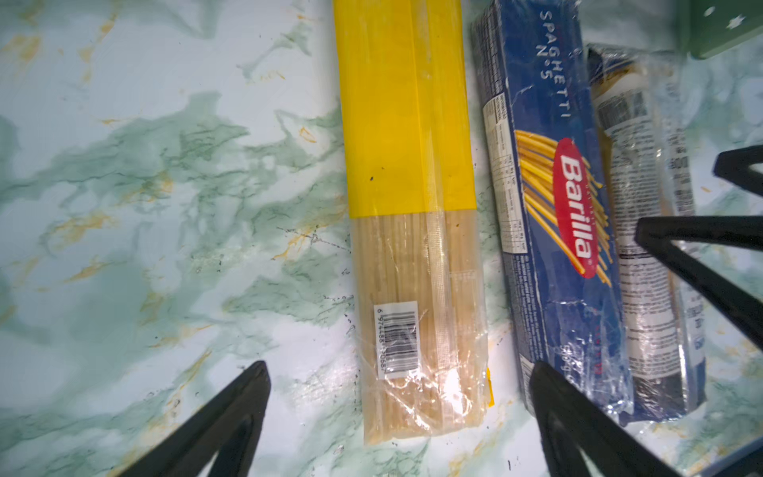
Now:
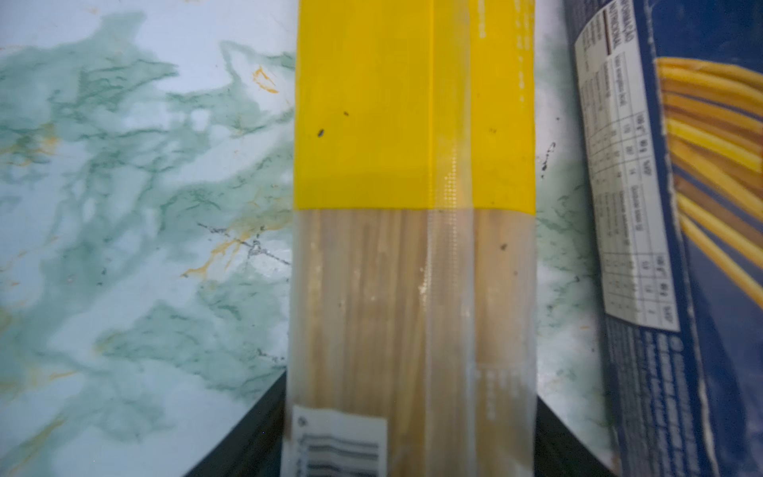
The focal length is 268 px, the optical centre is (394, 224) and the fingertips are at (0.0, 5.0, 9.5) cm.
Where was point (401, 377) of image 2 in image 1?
[421, 282]
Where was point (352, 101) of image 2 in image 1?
[385, 161]
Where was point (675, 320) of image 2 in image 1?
[526, 248]
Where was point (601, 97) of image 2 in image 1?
[495, 143]
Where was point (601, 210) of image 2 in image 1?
[498, 200]
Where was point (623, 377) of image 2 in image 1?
[510, 280]
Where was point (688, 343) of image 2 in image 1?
[530, 257]
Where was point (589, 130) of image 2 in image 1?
[491, 158]
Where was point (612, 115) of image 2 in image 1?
[499, 153]
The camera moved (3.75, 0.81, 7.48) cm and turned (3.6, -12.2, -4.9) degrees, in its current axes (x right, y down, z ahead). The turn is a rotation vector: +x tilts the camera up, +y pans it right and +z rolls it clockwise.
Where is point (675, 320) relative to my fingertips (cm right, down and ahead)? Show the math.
Same point in image 1: (526, 248)
Lens distortion: small
Corrected for the turn = (526, 248) rotated by (-3.6, 12.2, 4.9) degrees = (604, 286)
Parallax in x = 604 − 675 = -71 px
Pixels from centre = 604 − 394 = 210 px
Depth = (focal length × move right − pixels from centre × move ahead) ÷ parallax = (268 × 3.75 − 210 × 7.48) ÷ (-71) = (1005 − 1570.8) ÷ (-71) = -565.8 ÷ (-71) = 8.0 cm
Right of the camera ≈ 8.5 cm
Down from the camera ≈ 2.7 cm
Offset = (right, down, depth) − fingertips = (8.5, 2.7, 8.0) − (0.0, 5.0, 9.5) = (8.5, -2.3, -1.5) cm
If I closed now, would that point be between the fingertips? no
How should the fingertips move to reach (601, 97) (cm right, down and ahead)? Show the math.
Same point in image 1: (495, 143)
Lens distortion: small
Corrected for the turn = (495, 143) rotated by (-3.6, 12.2, 4.9) degrees = (571, 165)
Parallax in y = 165 − 97 = 68 px
Pixels from centre = 165 − 224 = -59 px
Depth = (focal length × move down − pixels from centre × move ahead) ÷ parallax = (268 × 0.81 − (-59) × 7.48) ÷ 68 = (217.08 − (-441.32)) ÷ 68 = 658.4 ÷ 68 = 9.7 cm
Right of the camera ≈ 7.5 cm
Down from the camera ≈ -4.3 cm
Offset = (right, down, depth) − fingertips = (7.5, -4.3, 9.7) − (0.0, 5.0, 9.5) = (7.5, -9.3, 0.2) cm
If I closed now, would that point be between the fingertips? no
